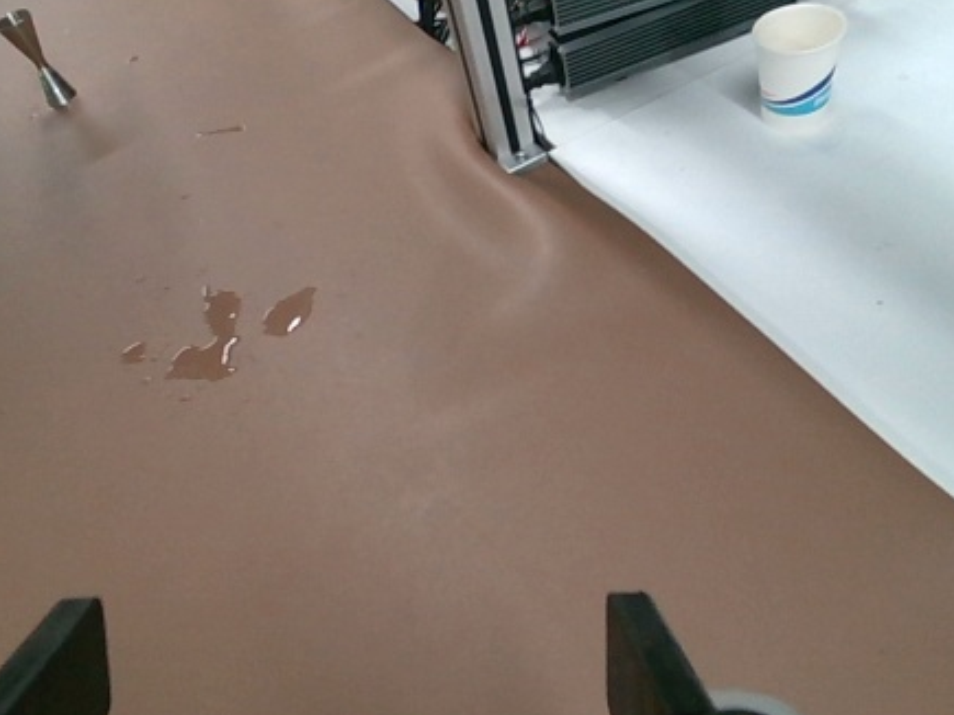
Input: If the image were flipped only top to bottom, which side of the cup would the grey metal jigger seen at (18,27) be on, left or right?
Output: left
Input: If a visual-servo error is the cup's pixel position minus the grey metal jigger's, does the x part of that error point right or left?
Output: right
